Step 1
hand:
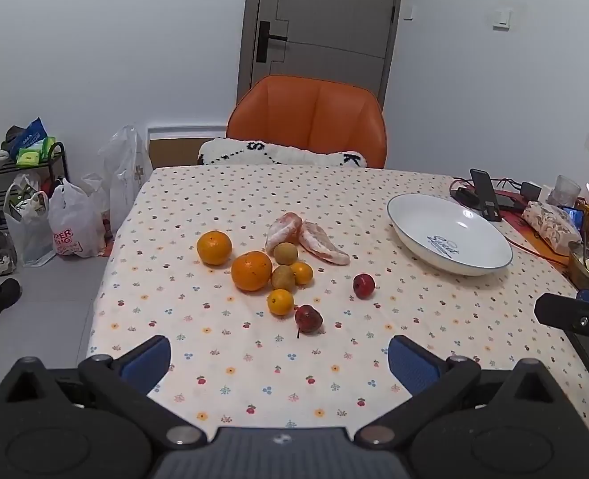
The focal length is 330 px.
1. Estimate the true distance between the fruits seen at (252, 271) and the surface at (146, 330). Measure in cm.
11.9
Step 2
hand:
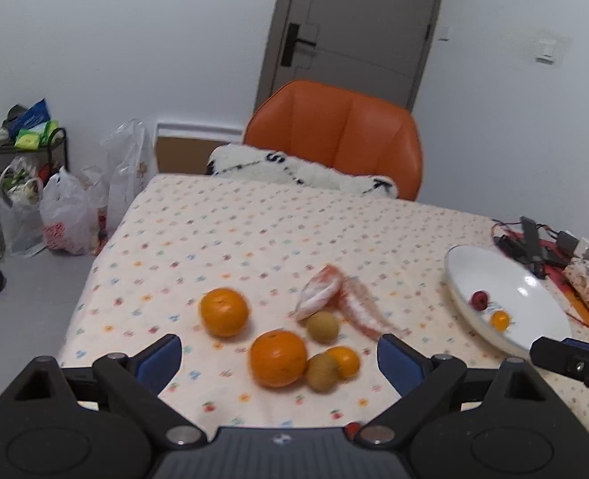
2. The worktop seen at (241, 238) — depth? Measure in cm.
38.3
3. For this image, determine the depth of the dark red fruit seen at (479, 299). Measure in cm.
34.3
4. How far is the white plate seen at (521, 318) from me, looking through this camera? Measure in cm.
35.9
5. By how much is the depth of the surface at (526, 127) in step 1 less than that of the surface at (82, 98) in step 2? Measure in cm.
38.4
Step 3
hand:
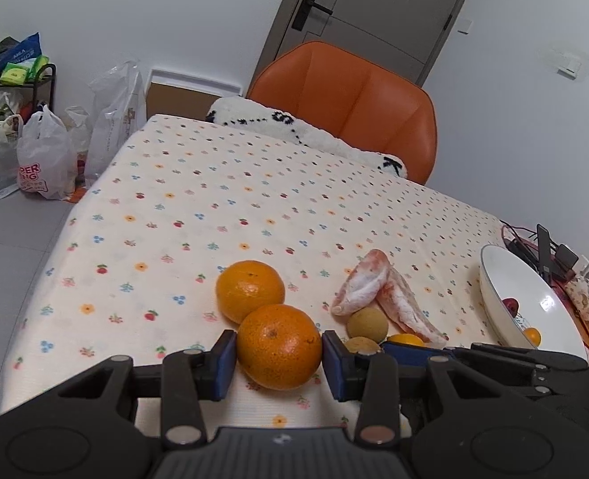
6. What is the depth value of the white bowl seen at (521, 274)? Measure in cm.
38.1
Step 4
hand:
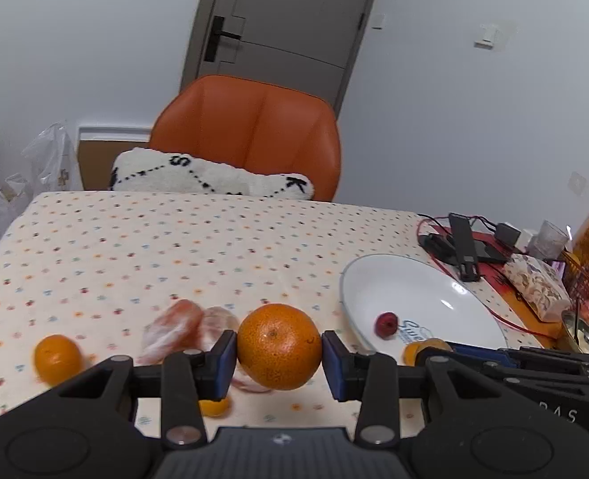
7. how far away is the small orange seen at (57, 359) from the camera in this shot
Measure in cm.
16.7
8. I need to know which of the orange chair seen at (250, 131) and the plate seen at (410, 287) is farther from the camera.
orange chair
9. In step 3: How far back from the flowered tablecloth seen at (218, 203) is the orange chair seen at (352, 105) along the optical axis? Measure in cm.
52.5
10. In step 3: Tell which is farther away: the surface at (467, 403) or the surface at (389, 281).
surface at (389, 281)
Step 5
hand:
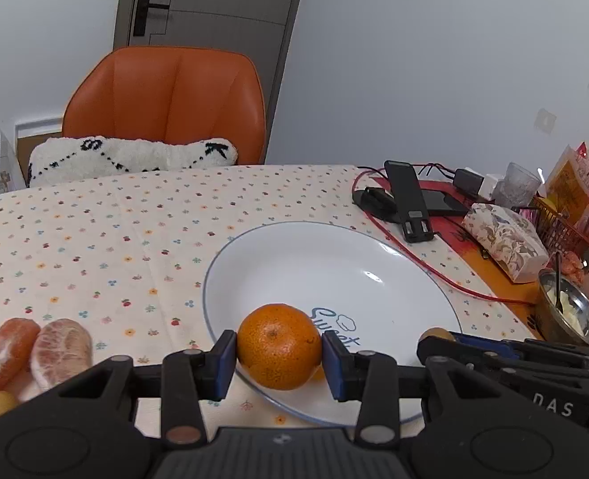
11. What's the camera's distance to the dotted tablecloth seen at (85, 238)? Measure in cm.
29.0
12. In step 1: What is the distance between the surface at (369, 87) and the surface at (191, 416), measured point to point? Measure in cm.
202.1
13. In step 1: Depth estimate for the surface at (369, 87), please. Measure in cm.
184.8
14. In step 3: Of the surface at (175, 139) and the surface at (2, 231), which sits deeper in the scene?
surface at (2, 231)
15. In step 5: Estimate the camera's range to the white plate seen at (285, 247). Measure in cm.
30.5
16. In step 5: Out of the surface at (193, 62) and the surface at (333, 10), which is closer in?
surface at (193, 62)
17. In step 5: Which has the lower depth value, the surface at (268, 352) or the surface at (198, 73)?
surface at (268, 352)
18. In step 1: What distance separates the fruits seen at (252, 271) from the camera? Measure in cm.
32.7
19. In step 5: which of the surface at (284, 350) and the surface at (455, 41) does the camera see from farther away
surface at (455, 41)
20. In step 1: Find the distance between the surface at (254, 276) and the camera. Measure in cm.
32.7
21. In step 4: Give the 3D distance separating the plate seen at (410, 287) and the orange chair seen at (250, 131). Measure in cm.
61.1
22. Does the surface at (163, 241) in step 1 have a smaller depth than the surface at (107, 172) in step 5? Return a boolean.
True
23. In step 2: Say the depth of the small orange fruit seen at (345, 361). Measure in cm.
23.8
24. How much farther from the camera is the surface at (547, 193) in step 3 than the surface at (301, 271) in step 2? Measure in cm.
58.3
